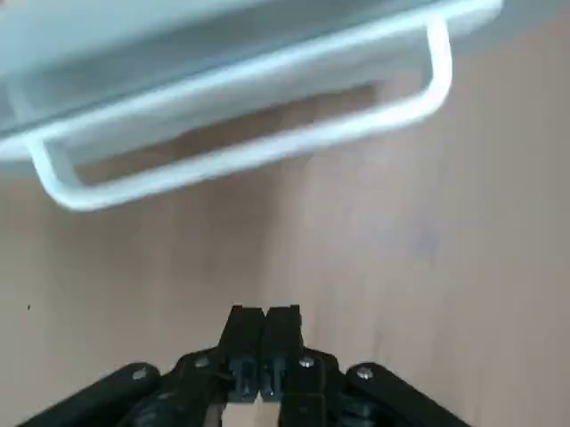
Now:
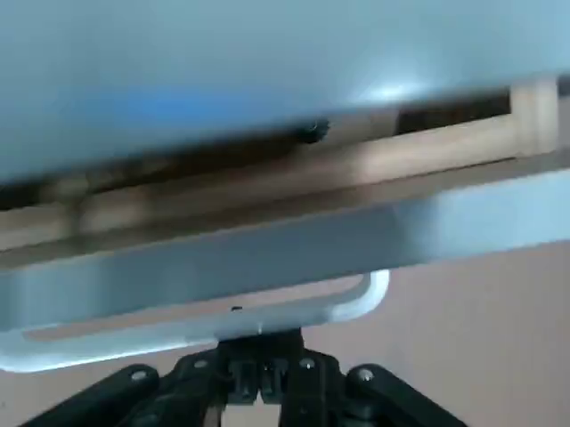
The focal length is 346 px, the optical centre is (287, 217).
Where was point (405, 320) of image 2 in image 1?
[430, 180]
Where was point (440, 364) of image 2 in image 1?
[472, 226]
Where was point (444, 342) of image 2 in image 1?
[474, 201]
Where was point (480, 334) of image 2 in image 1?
[512, 189]
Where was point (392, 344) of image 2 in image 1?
[418, 208]
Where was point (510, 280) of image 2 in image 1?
[541, 125]
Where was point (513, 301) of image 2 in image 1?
[546, 148]
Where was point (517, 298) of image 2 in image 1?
[549, 144]
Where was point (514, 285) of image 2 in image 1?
[545, 130]
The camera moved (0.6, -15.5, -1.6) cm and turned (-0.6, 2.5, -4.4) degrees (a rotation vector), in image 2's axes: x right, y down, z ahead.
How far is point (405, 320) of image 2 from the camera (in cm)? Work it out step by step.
In image 1: (430, 180)
Lens distortion: small
With the camera's turn undone = (430, 180) rotated by (0.6, -2.5, 4.4) degrees = (415, 187)
Shift in y = 187 − 320 = -133 px
Pixels from centre = 187 − 217 = -30 px
Depth = (focal length × move down − pixels from centre × move ahead) / shift = (346 × (-15.5) − (-30) × (-1.6)) / (-133) = (-5363 − 48) / (-133) = -5411 / (-133) = 40.7 cm
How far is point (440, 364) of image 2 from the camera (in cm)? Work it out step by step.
In image 1: (472, 226)
Lens distortion: small
With the camera's turn undone = (472, 226) rotated by (0.6, -2.5, 4.4) degrees = (452, 236)
Shift in y = 236 − 364 = -128 px
Pixels from centre = 236 − 217 = 19 px
Depth = (focal length × move down − pixels from centre × move ahead) / shift = (346 × (-15.5) − 19 × (-1.6)) / (-128) = (-5363 − (-30.4)) / (-128) = -5332.6 / (-128) = 41.7 cm
